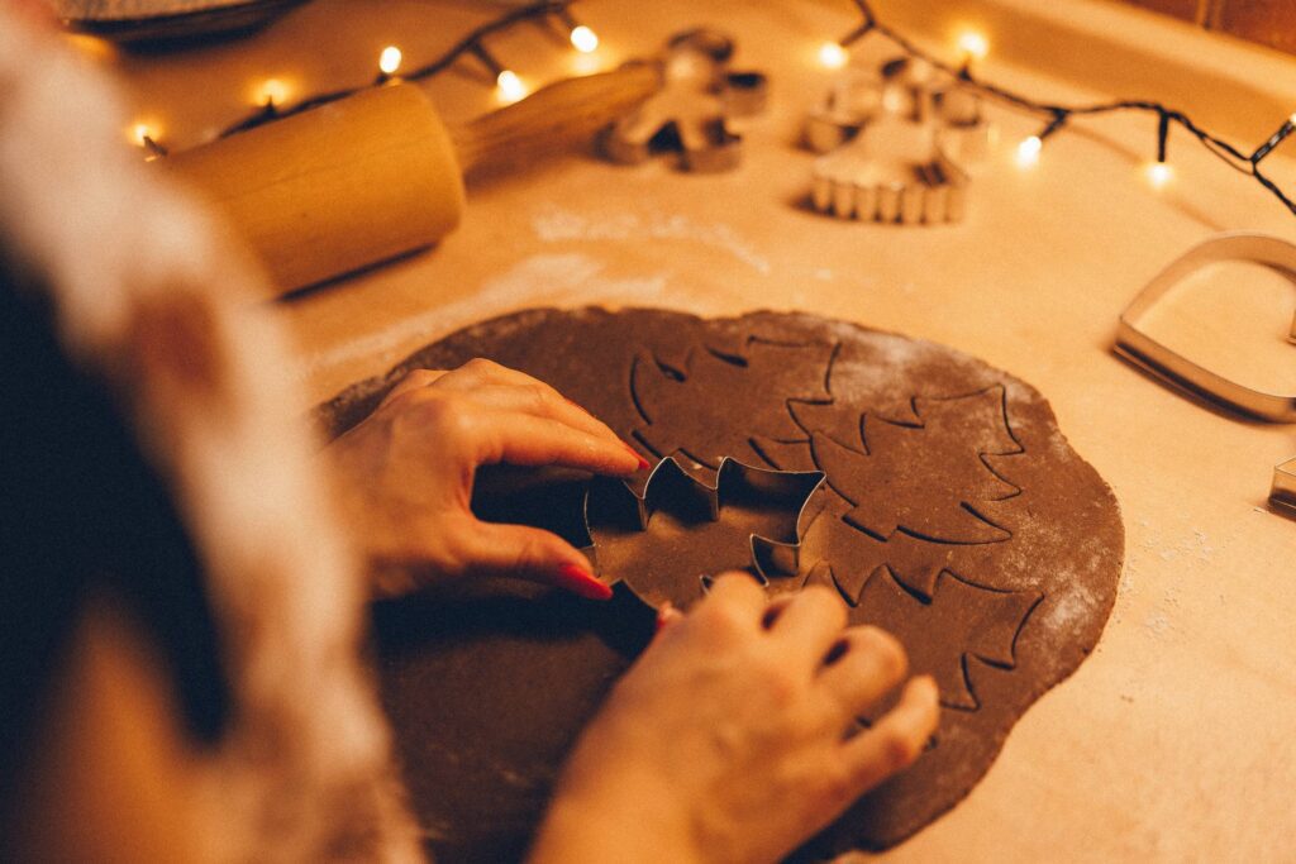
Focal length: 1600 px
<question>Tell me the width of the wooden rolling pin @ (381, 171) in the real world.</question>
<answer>67 mm</answer>
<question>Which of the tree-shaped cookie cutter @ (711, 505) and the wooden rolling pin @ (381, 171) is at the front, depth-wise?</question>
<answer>the tree-shaped cookie cutter</answer>
